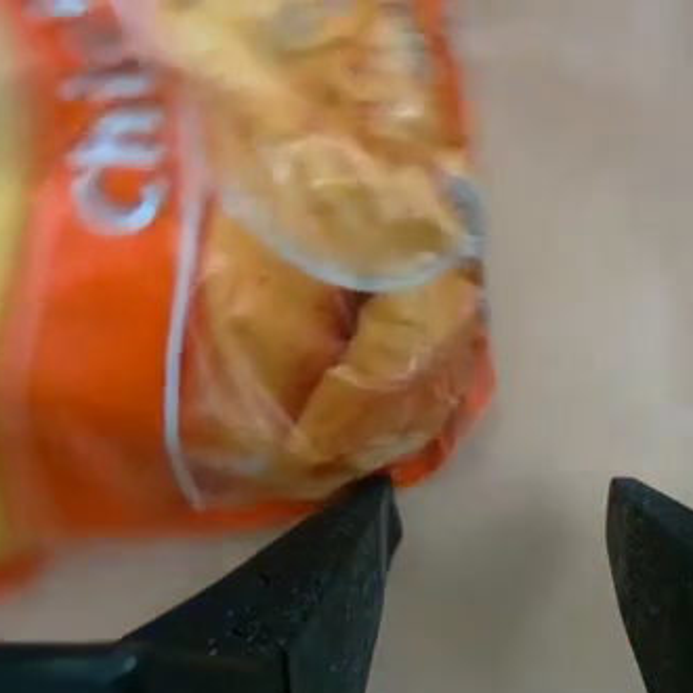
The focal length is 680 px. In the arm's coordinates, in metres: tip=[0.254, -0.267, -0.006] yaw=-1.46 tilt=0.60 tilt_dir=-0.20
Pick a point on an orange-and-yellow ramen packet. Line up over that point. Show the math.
Orange-and-yellow ramen packet: pixel (80, 347)
Spot straight below the gripper: (485, 505)
Offset right in the image ≈ -0.060 m
Offset up in the image ≈ 0.019 m
Image right, in the arm's axes = (cos(yaw), sin(yaw)) = (cos(-1.46), sin(-1.46)) = (0.111, -0.994)
Image up, in the arm's axes = (-sin(yaw), cos(yaw)) = (0.994, 0.111)
Move = offset right × image right + offset up × image up = -0.060 × (0.111, -0.994) + 0.019 × (0.994, 0.111) = (0.012, 0.062) m
Goal = tip + move = (0.254, -0.267) + (0.012, 0.062) = (0.266, -0.205) m
Distance to move = √(0.012² + 0.062²) = 0.063 m
Lined up to begin with (within 0.02 m)? 0.063 ≥ 0.02, so no
